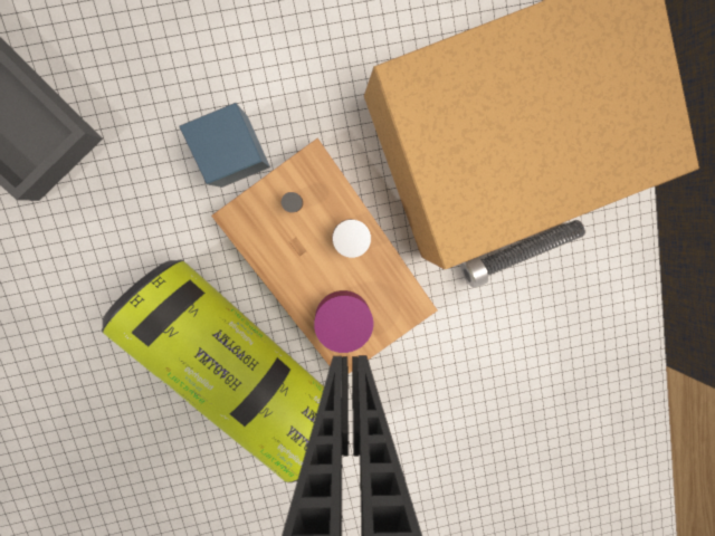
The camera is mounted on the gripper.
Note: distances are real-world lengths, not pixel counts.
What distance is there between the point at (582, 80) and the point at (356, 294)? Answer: 0.157 m.
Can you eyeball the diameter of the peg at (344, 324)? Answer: 0.033 m.
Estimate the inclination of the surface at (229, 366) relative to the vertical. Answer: 63°.
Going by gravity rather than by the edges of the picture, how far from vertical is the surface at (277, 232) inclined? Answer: 90°.
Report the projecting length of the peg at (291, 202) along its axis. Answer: 0.012 m.
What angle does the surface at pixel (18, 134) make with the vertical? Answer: 90°.
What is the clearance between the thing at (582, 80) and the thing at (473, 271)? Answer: 0.010 m.
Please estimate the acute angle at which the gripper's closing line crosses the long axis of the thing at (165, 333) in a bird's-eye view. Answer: 46°.
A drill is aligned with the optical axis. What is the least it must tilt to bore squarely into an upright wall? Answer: 80°.
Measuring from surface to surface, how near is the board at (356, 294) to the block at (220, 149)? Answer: 0.004 m.
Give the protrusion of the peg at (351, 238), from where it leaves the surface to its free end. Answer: 0.015 m.
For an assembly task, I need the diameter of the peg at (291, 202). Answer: 0.011 m.
